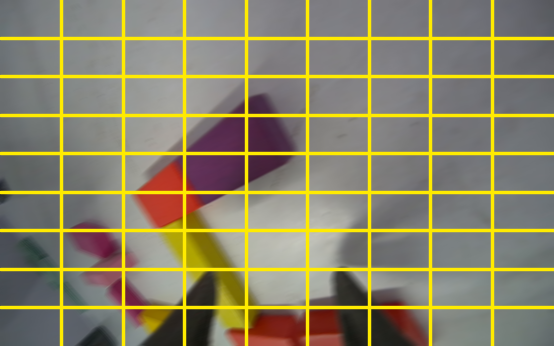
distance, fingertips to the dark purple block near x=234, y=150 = 6.2 cm
